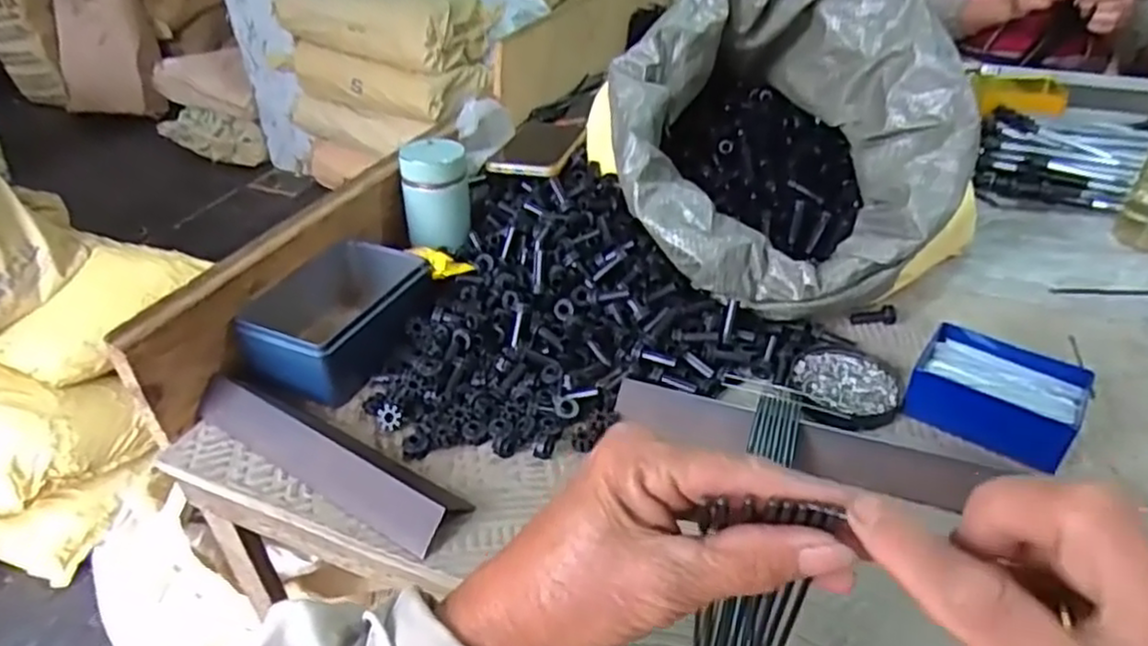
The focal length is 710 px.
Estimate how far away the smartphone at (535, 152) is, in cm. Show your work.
Edge pixels: (485, 168), (584, 123)
Physical size across the line of sight ≈ 11.4 cm
Apparent size = √((584 − 485)² + (168 − 123)²) = 109 px
Distance from the camera = focal length × physical size ÷ apparent size = 710 × 11.4 ÷ 109 = 74.3 cm
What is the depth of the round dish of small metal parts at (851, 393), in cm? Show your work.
Edge pixels: (789, 385), (901, 385)
Physical size across the line of sight ≈ 9.0 cm
Apparent size = 901 − 789 = 112 px
Distance from the camera = focal length × physical size ÷ apparent size = 710 × 9.0 ÷ 112 = 57.1 cm
